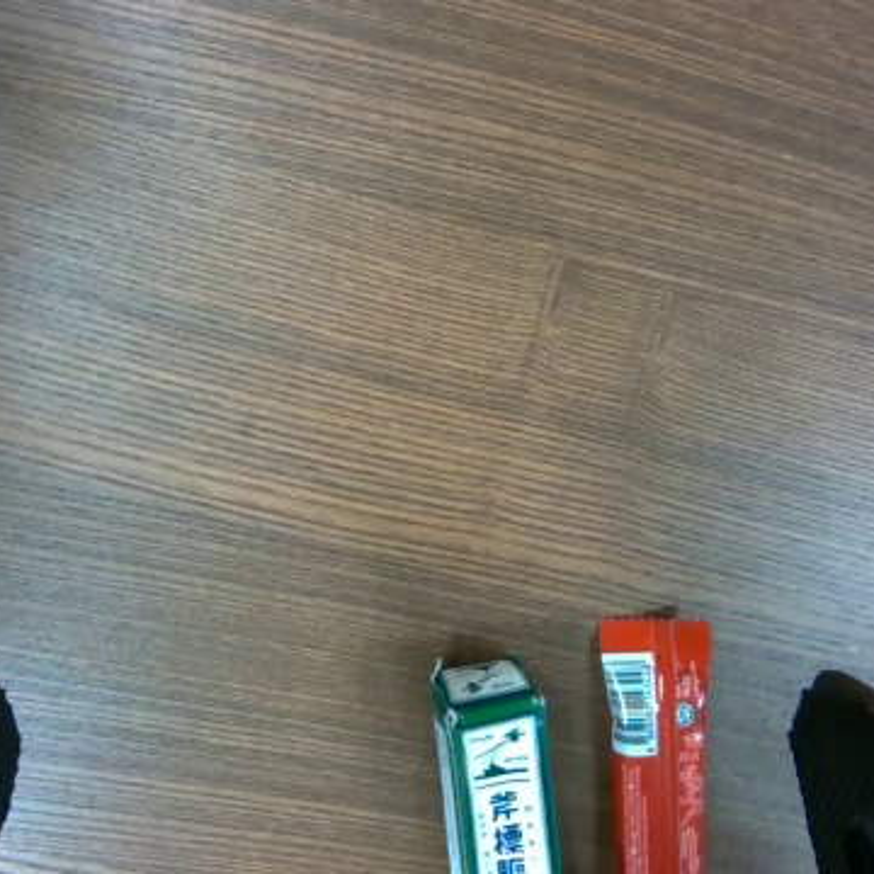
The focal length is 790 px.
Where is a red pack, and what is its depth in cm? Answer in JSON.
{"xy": [654, 647], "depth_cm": 24.7}
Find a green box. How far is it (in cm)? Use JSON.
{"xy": [491, 707], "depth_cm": 22.3}
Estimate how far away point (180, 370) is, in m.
0.23
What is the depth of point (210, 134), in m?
0.22
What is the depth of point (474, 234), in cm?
23.4
